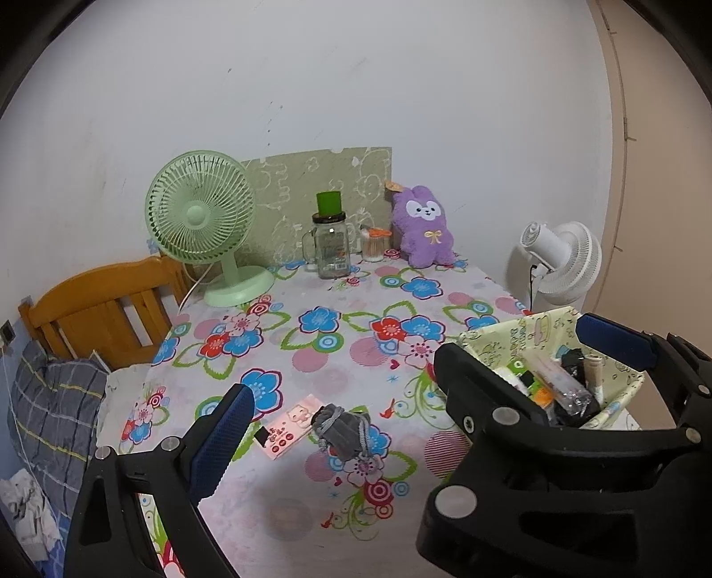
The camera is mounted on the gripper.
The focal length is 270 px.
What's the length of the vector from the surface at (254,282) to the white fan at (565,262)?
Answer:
Approx. 86.9cm
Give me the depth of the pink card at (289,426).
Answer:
Approx. 28.8cm
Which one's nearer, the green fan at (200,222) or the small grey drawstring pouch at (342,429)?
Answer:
The small grey drawstring pouch
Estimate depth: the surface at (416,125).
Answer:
Approx. 57.7cm
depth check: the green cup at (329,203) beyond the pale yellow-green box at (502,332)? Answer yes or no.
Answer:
Yes
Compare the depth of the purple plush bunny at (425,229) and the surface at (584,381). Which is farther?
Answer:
The purple plush bunny at (425,229)
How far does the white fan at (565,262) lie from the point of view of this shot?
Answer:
Approx. 65.6cm
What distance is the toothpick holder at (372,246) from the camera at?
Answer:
Approx. 65.0cm
